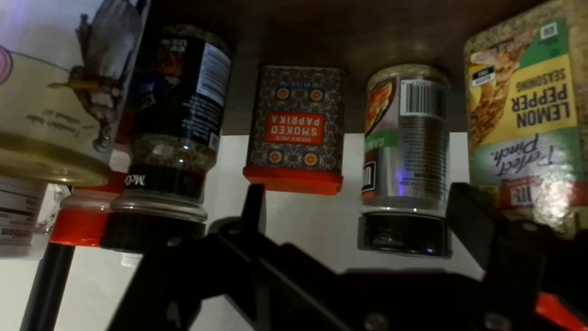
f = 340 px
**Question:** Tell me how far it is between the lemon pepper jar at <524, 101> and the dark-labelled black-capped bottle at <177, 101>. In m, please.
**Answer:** approx. 0.174 m

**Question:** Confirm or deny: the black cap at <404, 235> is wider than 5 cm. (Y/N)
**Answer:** N

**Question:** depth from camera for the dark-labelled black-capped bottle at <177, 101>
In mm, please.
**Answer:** approx. 187 mm

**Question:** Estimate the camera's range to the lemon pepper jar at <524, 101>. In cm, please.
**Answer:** approx. 15.6 cm

